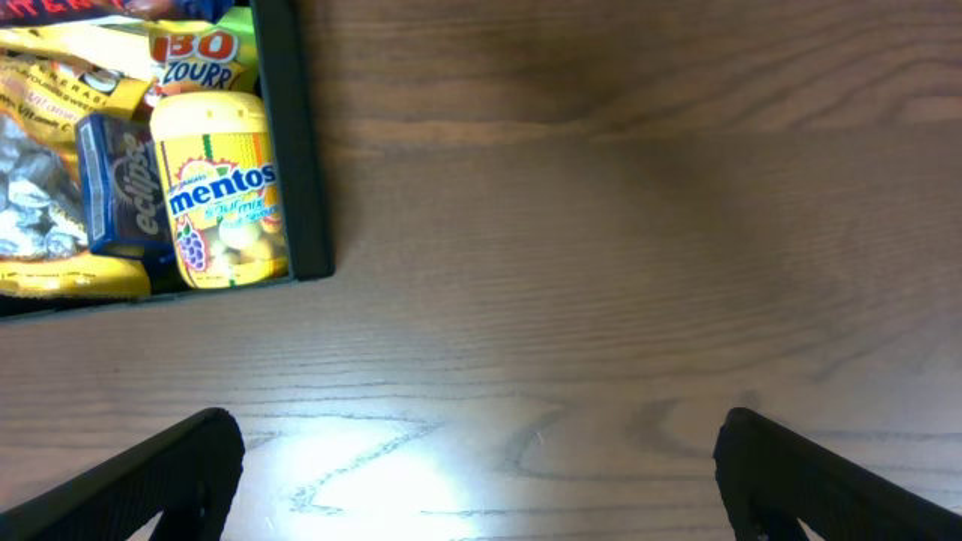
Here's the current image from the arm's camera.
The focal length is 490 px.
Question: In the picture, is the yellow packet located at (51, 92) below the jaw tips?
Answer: no

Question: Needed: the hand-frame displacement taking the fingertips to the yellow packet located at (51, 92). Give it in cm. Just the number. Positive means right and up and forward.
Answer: [-21.9, 5.1, 18.9]

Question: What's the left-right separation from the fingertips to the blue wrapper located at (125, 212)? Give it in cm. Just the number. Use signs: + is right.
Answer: -18.2

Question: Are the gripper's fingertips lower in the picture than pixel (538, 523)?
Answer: no

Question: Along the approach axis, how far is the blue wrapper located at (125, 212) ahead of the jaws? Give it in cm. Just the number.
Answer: 16.6

